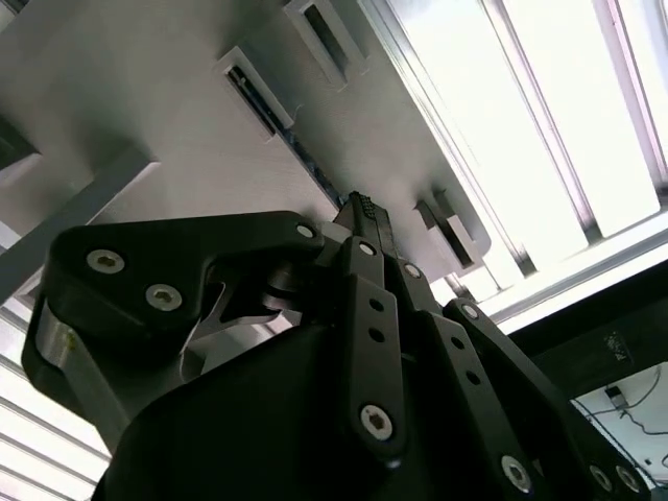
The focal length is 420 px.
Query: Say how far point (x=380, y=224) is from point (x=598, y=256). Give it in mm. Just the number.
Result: 163
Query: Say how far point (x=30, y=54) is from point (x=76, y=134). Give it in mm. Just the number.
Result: 35
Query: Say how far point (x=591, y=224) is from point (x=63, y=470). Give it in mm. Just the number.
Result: 446
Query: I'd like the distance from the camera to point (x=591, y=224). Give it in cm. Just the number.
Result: 23.0
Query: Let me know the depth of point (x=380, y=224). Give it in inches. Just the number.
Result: 6.1
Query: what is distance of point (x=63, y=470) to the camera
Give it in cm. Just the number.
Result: 35.2
